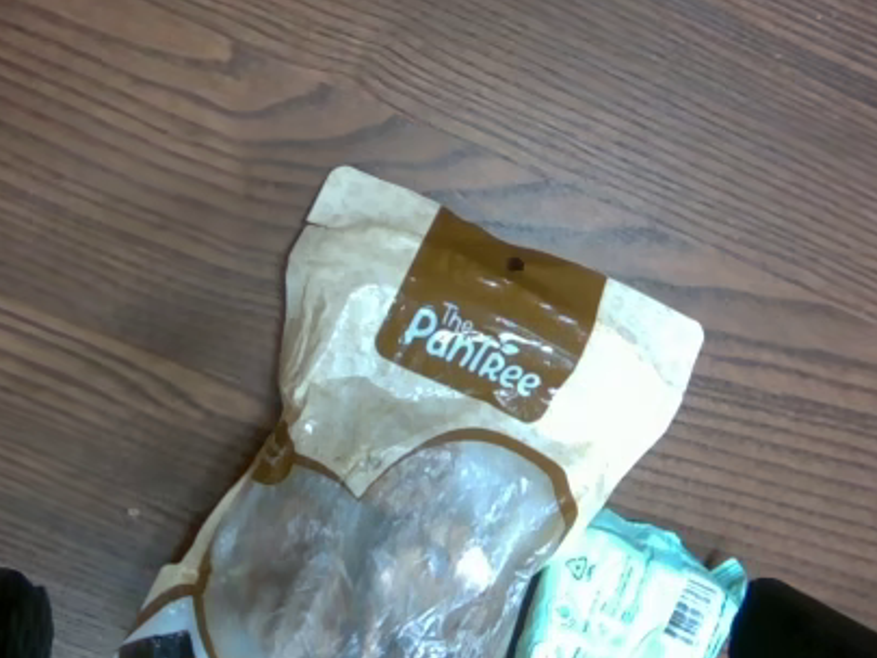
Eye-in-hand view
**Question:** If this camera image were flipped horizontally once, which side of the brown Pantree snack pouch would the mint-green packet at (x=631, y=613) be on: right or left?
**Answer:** left

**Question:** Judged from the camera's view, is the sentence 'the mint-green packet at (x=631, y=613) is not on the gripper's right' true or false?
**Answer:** false

